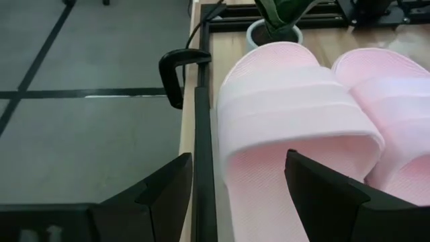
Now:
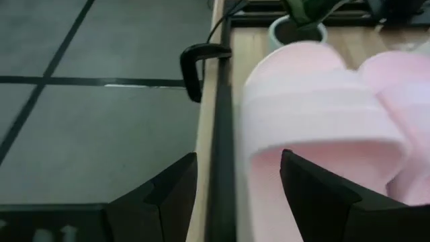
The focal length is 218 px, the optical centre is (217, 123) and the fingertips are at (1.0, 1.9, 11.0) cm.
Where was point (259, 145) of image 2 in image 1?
[235, 147]
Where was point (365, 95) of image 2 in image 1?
[339, 91]
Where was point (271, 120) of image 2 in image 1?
[247, 121]
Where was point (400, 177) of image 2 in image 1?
[375, 170]
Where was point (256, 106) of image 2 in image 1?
[233, 107]
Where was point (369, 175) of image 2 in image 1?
[347, 170]
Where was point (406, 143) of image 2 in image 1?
[380, 136]
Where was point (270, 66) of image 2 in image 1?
[247, 66]
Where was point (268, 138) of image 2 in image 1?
[244, 138]
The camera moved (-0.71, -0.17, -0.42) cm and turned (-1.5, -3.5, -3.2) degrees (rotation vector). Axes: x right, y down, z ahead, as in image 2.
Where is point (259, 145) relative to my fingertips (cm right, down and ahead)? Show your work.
Match in image 1: (235, 147)
Lens distortion: small
With the camera's turn undone = (235, 147) rotated by (1.5, 3.5, 3.2) degrees = (247, 143)
Shift in x = 247 - 259 = -12 px
Pixels from centre = 247 - 217 = 30 px
Depth = (focal length * move right - pixels from centre * move ahead) / shift = (218 * (-0.71) - 30 * (-0.42)) / (-12) = (-154.78 - (-12.6)) / (-12) = -142.18 / (-12) = 11.8 cm
Right of the camera = (x - centre x) * depth / focal length = (259 - 217) * 11.8 / 218 = 2.3 cm
Down from the camera = (y - centre y) * depth / focal length = (145 - 123) * 11.8 / 218 = 1.2 cm
Offset = (right, down, depth) - fingertips = (2.3, 1.2, 11.8) - (1.0, 1.9, 11.0) = (1.3, -0.7, 0.8) cm
If I closed now, would that point be between the fingertips? maybe
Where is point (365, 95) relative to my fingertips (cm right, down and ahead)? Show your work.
Match in image 1: (339, 91)
Lens distortion: small
With the camera's turn undone = (339, 91) rotated by (1.5, 3.5, 3.2) degrees = (360, 91)
Shift in x = 360 - 365 = -5 px, too small to triangulate
Depth ~ 14.1 cm
Right of the camera = (x - centre x) * depth / focal length = (365 - 217) * 14.1 / 218 = 9.6 cm
Down from the camera = (y - centre y) * depth / focal length = (95 - 123) * 14.1 / 218 = -1.8 cm
Offset = (right, down, depth) - fingertips = (9.6, -1.8, 14.1) - (1.0, 1.9, 11.0) = (8.6, -3.7, 3.1) cm
If I closed now, would that point be between the fingertips? no
